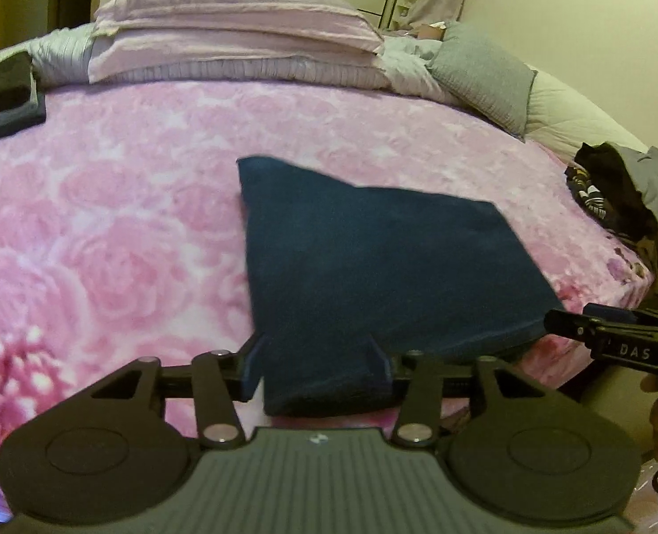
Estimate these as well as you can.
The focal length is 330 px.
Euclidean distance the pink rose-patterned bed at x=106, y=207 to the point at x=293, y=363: 26.5 cm
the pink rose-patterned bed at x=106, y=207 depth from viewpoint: 29.4 cm
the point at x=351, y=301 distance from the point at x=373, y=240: 7.0 cm
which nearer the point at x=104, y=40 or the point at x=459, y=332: the point at x=459, y=332
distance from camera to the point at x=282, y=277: 24.8 cm
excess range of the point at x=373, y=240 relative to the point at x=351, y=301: 4.6 cm
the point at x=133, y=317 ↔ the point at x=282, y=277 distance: 12.0 cm
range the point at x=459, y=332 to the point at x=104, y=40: 87.7 cm
